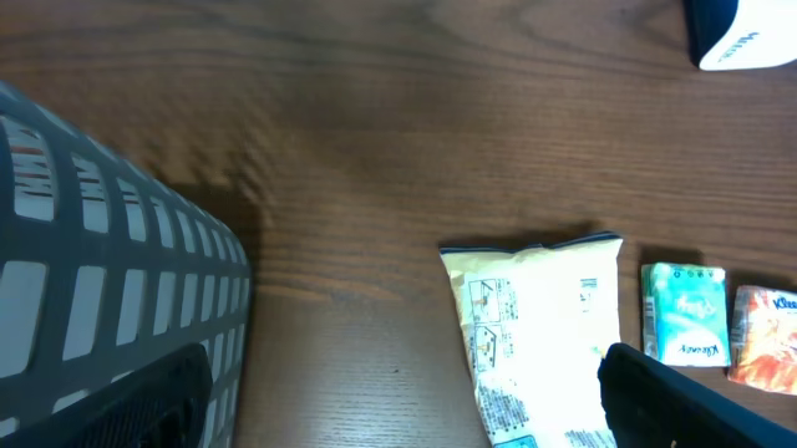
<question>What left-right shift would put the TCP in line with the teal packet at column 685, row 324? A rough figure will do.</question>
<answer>Looks like 8 inches right.</answer>
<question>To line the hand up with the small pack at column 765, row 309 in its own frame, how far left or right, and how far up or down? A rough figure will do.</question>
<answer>Shift 11 inches right and 4 inches down.</answer>
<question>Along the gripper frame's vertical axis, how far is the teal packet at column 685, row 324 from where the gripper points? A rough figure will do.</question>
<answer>You'd move 5 inches down.</answer>
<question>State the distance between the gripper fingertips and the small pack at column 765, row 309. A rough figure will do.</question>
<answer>My estimate: 13 inches.</answer>
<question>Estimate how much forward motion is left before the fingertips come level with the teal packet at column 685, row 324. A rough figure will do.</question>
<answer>6 inches from the fingertips.</answer>
